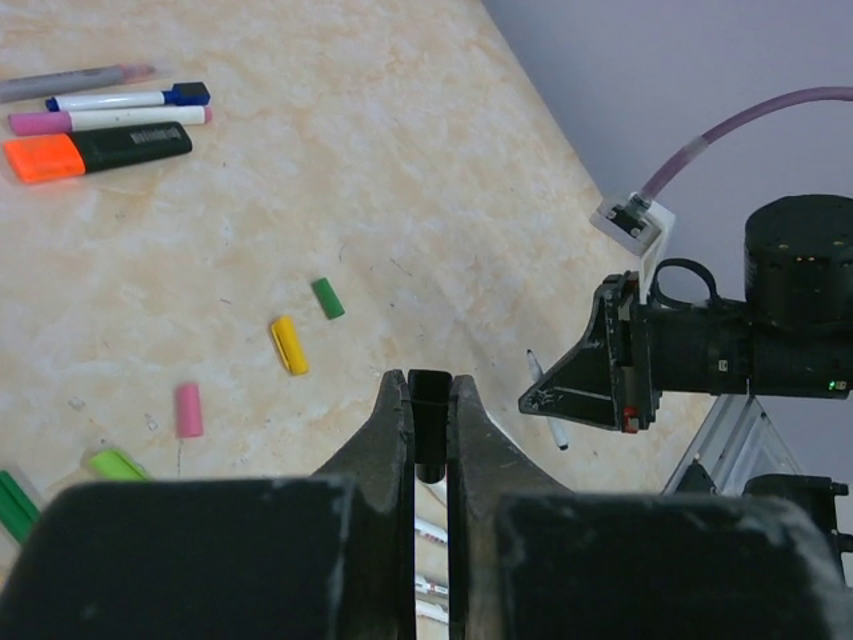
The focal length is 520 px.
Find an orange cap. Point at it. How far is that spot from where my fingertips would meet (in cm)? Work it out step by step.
Where the fingertips would meet: pixel (436, 388), depth: about 14.9 cm
Orange cap: pixel (40, 159), depth: about 30.1 cm
Forward = object depth - fingertip depth = 30.1 - 14.9 = 15.2 cm
Right of the fingertips: about -23.0 cm
Down from the fingertips: about -11.3 cm
Straight-line distance = sqrt(forward^2 + right^2 + down^2) = sqrt(15.2^2 + (-23.0)^2 + (-11.3)^2) = 29.8 cm
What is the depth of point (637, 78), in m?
0.66
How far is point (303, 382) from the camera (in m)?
0.36
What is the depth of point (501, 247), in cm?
53.6
